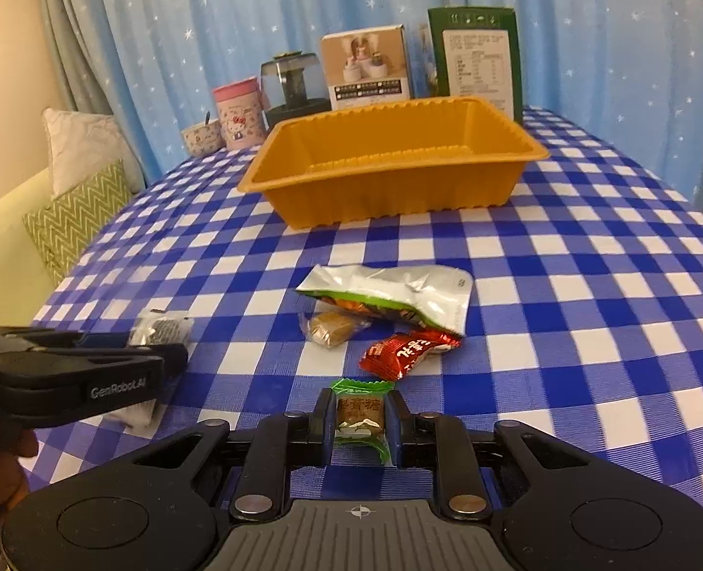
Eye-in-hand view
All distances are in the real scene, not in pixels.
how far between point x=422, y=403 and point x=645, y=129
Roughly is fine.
about 88 cm

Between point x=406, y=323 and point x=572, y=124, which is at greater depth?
point x=572, y=124

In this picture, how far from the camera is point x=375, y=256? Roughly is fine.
about 29 cm

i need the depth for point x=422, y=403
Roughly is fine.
about 18 cm

